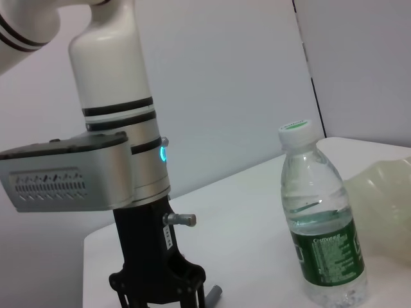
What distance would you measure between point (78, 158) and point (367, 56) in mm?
626

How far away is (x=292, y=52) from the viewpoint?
2.846 feet

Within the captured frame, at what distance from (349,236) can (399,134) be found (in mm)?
459

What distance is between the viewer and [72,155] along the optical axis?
261 millimetres

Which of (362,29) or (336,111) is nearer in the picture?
(362,29)

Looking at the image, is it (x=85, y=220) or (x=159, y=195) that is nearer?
(x=159, y=195)

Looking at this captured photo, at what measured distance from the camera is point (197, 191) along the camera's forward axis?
2.707ft

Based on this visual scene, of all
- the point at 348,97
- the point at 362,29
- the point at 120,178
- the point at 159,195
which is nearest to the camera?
the point at 120,178

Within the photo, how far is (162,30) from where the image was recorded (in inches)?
30.44

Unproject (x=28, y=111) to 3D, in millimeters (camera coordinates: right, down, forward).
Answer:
(-336, -80, 728)

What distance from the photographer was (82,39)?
0.920 feet

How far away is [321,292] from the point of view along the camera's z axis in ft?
1.19

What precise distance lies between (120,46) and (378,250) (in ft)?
1.13

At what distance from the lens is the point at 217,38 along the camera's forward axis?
0.81 m

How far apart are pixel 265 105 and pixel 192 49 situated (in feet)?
0.67

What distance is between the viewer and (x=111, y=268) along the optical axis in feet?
1.96

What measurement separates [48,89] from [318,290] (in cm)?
59.9

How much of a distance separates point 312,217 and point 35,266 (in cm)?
63.6

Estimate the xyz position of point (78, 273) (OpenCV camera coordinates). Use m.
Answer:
(-0.267, 0.243, 0.800)

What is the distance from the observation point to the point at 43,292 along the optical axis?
0.79m

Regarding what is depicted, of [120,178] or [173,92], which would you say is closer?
[120,178]

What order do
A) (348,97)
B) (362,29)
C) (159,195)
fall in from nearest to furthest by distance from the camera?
1. (159,195)
2. (362,29)
3. (348,97)

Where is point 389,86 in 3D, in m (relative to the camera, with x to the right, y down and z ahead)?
(0.323, -0.122, 0.704)
